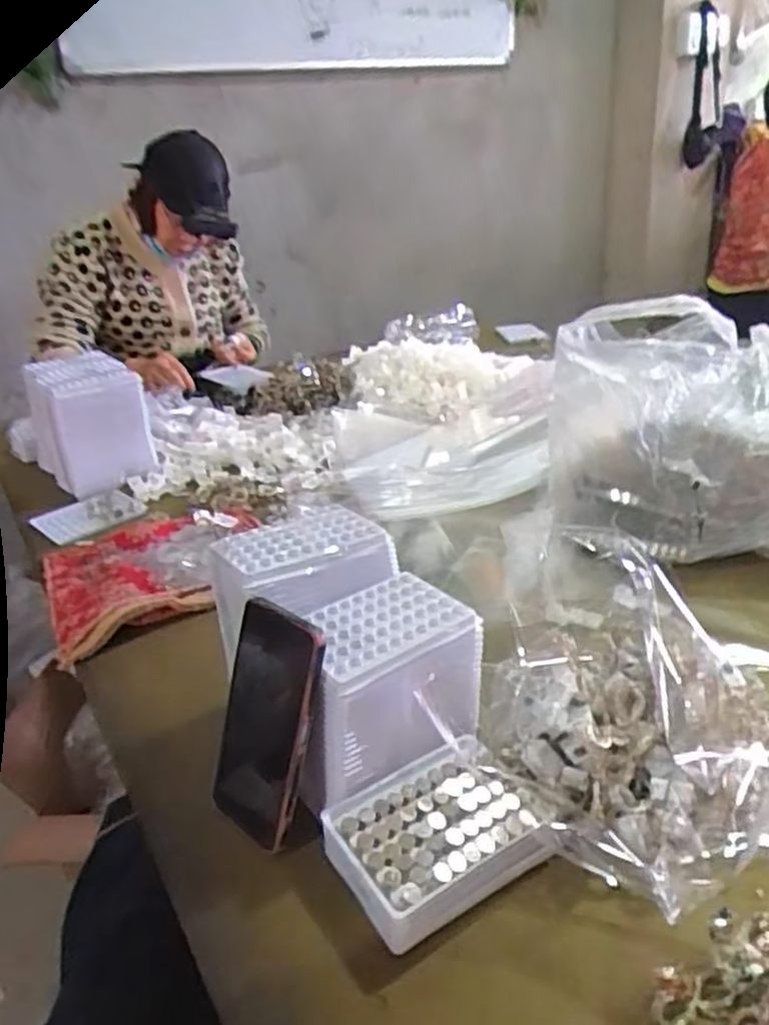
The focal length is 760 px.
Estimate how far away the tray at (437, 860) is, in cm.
50.4
